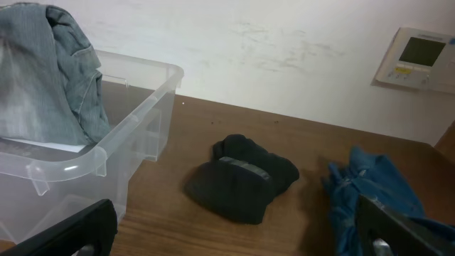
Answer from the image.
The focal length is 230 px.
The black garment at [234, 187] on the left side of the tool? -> No
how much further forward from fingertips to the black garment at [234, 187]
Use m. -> 0.166 m ahead.
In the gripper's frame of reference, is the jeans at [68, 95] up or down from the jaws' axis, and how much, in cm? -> The gripper's vertical error to the jeans at [68, 95], expressed in its own frame, is 2.2 cm down.
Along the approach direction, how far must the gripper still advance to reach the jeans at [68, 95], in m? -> I'd say 0.236 m.
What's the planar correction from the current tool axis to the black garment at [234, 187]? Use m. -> Aligning the claw with the black garment at [234, 187] in the tool frame takes 0.011 m to the right and 0.123 m down.
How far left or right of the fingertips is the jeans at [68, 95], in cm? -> For the jeans at [68, 95]: 22.1 cm to the left.
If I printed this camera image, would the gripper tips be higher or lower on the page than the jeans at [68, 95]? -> In the camera image, the gripper tips appear lower than the jeans at [68, 95].
